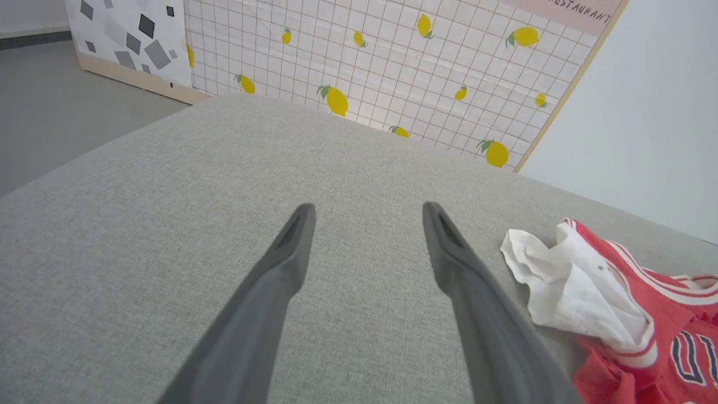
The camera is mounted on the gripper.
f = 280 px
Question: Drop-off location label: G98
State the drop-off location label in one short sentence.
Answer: The drop-off location label is G98.

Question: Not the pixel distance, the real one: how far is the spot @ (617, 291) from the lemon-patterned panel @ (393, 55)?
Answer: 0.811 m

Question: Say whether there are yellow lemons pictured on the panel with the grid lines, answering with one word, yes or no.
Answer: Yes

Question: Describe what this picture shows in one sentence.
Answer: A gripper's two dark fingers reach over a grey surface with crumpled red and white fabric on the right and a white grid panel decorated with lemons behind.

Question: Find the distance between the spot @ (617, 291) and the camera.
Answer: 0.200 m

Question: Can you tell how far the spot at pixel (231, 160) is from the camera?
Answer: 0.293 m

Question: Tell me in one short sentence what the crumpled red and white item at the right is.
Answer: It is a crumpled piece of red and white fabric.

